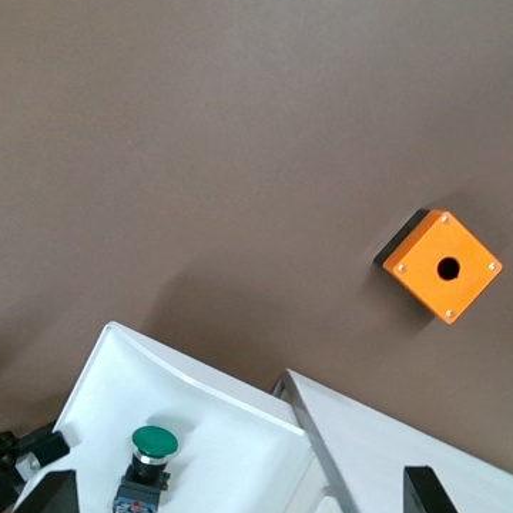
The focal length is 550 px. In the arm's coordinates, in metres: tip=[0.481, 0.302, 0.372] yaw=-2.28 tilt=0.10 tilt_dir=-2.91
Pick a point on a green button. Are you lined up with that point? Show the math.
Green button: pixel (154, 442)
Spot straight below the gripper: (231, 272)
Error right in the image ≈ -0.067 m
Error up in the image ≈ -0.120 m
Image right, in the arm's axes = (cos(yaw), sin(yaw)) = (cos(-2.28), sin(-2.28)) = (-0.651, -0.759)
Image up, in the arm's axes = (-sin(yaw), cos(yaw)) = (0.759, -0.651)
Move = error right · image right + error up · image up = -0.067 · (-0.651, -0.759) + (-0.120) · (0.759, -0.651) = (-0.047, 0.129) m
Goal = tip + move = (0.481, 0.302) + (-0.047, 0.129) = (0.434, 0.431) m
Distance to move = √((-0.047)² + 0.129²) = 0.137 m
Lined up (within 0.02 m)? 0.137 ≥ 0.02, so no
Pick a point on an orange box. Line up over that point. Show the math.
Orange box: pixel (433, 257)
Spot straight below the gripper: (231, 272)
Error right in the image ≈ 0.178 m
Error up in the image ≈ 0.018 m
Image right, in the arm's axes = (cos(yaw), sin(yaw)) = (cos(-2.28), sin(-2.28)) = (-0.651, -0.759)
Image up, in the arm's axes = (-sin(yaw), cos(yaw)) = (0.759, -0.651)
Move = error right · image right + error up · image up = 0.178 · (-0.651, -0.759) + 0.018 · (0.759, -0.651) = (-0.102, -0.147) m
Goal = tip + move = (0.481, 0.302) + (-0.102, -0.147) = (0.379, 0.155) m
Distance to move = √((-0.102)² + (-0.147)²) = 0.179 m
Lined up already (within 0.02 m)? 0.179 ≥ 0.02, so no
